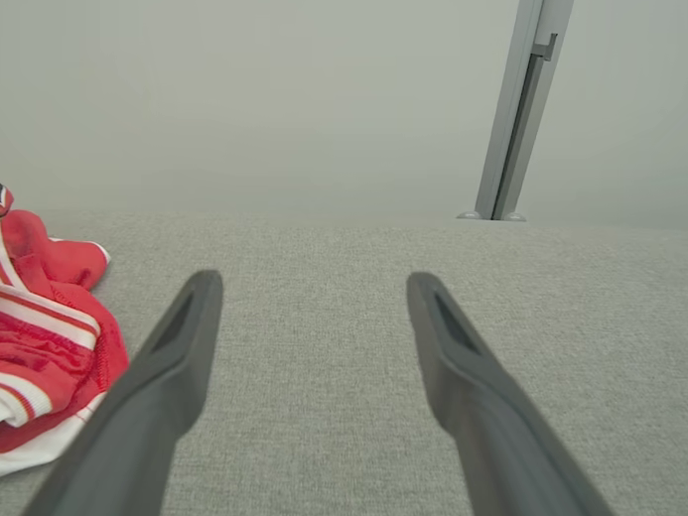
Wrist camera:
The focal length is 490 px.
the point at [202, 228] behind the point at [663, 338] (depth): 11.2 cm.
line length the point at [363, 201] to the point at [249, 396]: 54.7 cm.
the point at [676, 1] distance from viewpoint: 61.7 cm.
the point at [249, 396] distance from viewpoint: 24.7 cm.
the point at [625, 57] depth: 65.3 cm.
